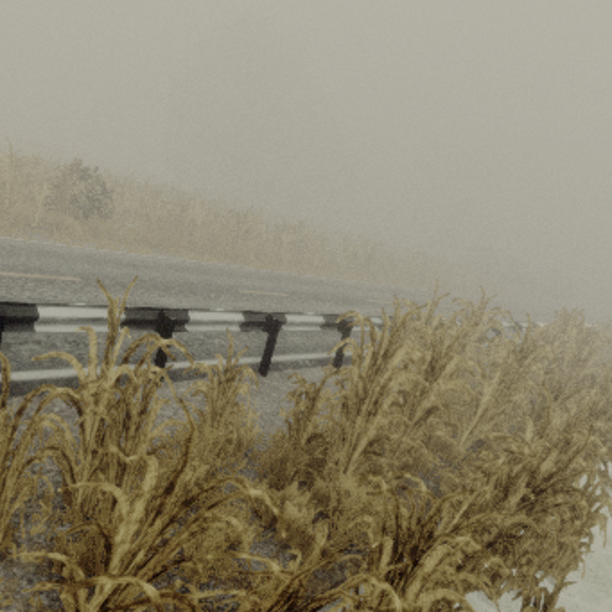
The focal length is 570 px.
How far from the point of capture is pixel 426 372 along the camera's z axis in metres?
6.11

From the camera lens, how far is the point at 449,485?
647 cm

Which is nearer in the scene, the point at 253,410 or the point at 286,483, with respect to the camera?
the point at 286,483

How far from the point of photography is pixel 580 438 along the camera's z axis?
5.68 m

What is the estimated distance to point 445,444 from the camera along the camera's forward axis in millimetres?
7538

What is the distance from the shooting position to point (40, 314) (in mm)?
5884

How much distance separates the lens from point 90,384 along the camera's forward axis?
386cm

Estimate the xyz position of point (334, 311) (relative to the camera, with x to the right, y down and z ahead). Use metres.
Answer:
(0.74, 0.18, 14.69)

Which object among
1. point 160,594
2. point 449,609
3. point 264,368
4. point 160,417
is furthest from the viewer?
point 264,368

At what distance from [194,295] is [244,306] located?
108 cm

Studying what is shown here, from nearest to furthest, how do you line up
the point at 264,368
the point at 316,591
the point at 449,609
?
1. the point at 449,609
2. the point at 316,591
3. the point at 264,368

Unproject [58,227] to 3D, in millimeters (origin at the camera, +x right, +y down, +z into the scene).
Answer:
(-6960, -2161, 16430)

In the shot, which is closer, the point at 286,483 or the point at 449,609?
the point at 449,609

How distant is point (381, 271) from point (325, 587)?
26.0m

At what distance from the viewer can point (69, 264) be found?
446 inches

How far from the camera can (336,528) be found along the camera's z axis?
5164mm

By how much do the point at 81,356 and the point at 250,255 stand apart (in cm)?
1464

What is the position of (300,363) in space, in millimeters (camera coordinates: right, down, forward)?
(-88, 999, 9653)

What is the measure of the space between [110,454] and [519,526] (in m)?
3.48

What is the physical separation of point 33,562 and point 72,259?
9.25 metres

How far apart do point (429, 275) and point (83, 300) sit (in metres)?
28.0

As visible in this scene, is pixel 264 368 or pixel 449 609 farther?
pixel 264 368

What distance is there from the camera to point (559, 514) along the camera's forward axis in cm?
467
